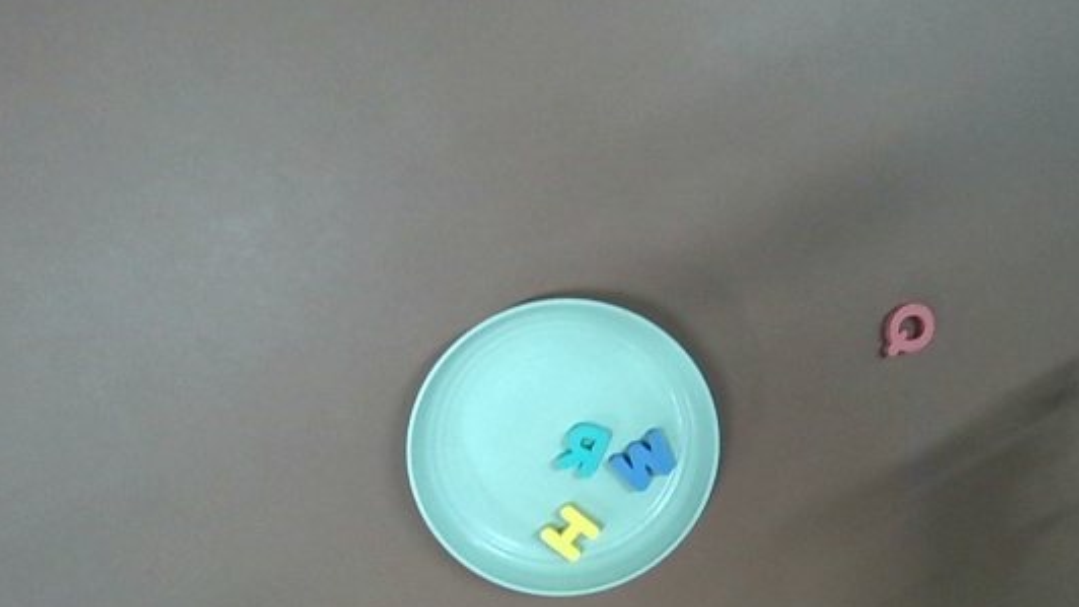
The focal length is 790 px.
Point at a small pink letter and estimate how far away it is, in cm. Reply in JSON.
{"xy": [905, 338], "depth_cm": 53.0}
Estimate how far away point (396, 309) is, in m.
0.488
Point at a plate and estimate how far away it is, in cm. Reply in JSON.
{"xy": [518, 409], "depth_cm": 51.2}
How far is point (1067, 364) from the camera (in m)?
0.560
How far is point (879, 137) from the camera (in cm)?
49.8
